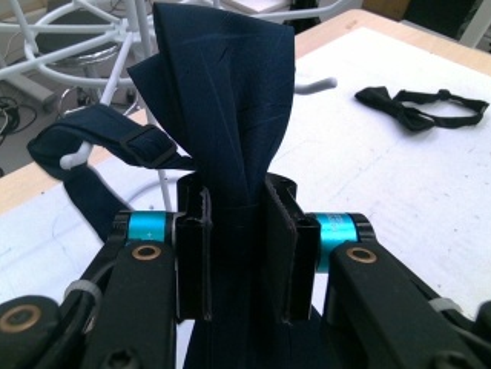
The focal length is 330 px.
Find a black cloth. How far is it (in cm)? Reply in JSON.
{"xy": [416, 120], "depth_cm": 40.5}
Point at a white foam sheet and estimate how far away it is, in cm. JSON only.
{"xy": [434, 182], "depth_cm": 36.0}
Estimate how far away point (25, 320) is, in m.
0.05
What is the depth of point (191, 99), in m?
0.08
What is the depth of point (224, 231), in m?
0.09
